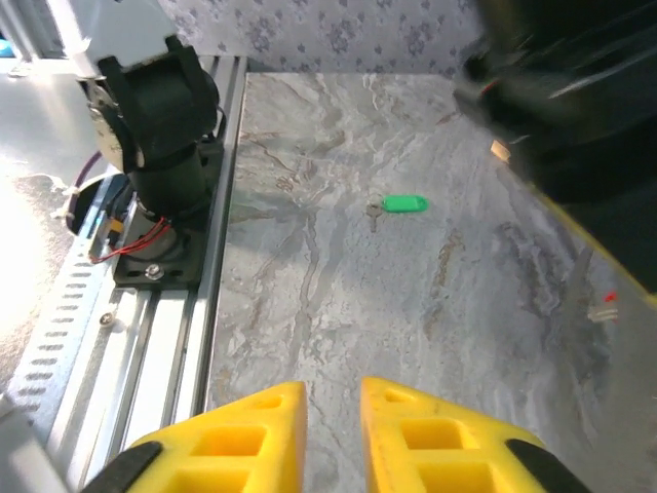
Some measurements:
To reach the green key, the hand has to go right.
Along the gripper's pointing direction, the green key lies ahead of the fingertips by 12in.
